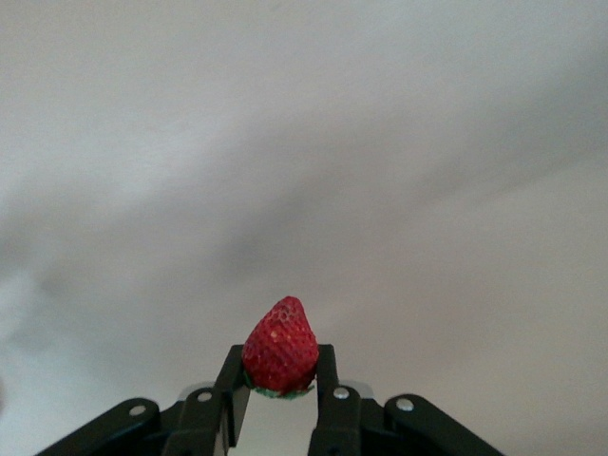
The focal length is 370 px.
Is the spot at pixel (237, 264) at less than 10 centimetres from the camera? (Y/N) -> N
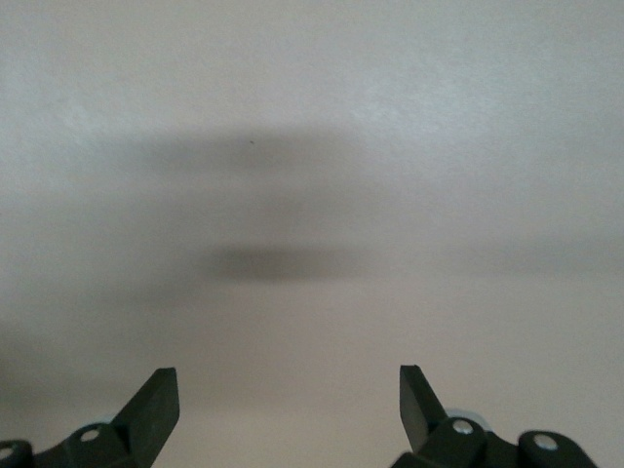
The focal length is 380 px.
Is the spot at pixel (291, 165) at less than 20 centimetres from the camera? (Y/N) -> N
